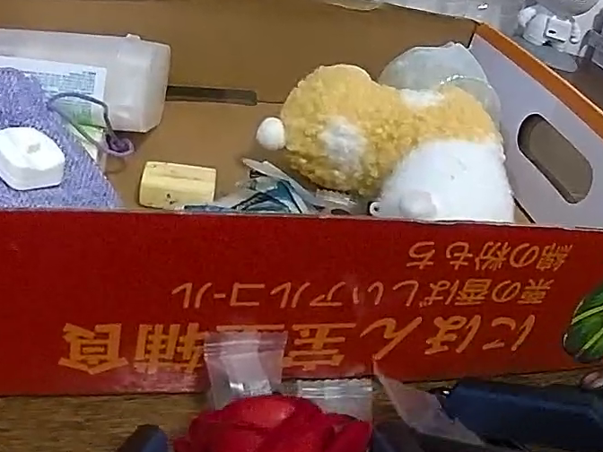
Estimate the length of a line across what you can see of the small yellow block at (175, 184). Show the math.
Actual size: about 3.2 cm
Edge pixels: (140, 184), (215, 184)
Size in pixels = 215 - 140 = 75 px
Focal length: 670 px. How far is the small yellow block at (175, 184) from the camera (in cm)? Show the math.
Depth = focal length * actual size / size in pixels = 670 * 3.2 / 75 = 28.6 cm
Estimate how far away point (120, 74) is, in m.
0.29
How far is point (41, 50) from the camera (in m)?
0.28
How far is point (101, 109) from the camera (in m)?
0.29
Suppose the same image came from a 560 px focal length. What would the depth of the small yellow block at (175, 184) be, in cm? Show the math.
Depth = focal length * actual size / size in pixels = 560 * 3.2 / 75 = 23.9 cm
